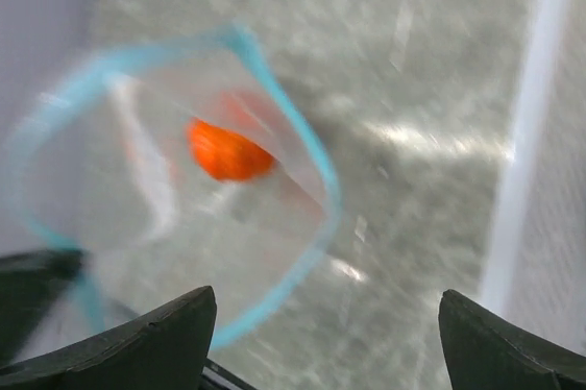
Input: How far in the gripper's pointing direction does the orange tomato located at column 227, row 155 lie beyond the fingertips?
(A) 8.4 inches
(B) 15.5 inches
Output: A
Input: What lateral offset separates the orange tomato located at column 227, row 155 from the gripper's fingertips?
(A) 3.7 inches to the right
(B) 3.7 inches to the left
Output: B
